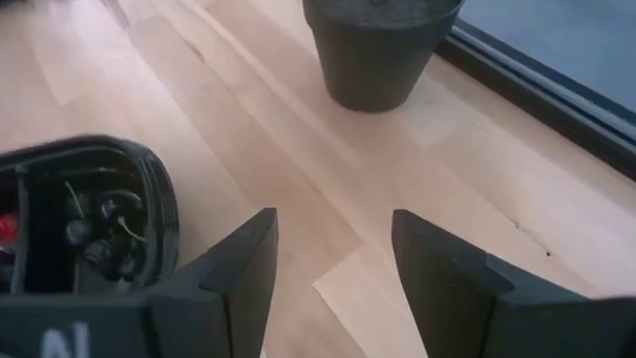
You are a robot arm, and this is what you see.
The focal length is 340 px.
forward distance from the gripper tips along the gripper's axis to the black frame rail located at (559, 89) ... 20.6 cm.
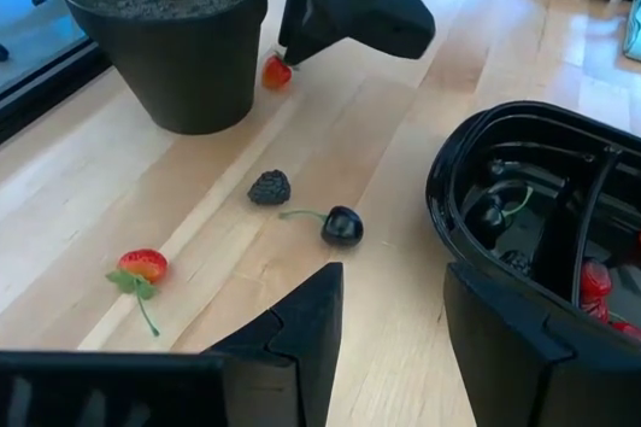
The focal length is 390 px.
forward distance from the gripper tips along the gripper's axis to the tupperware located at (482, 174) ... 17.5 cm.
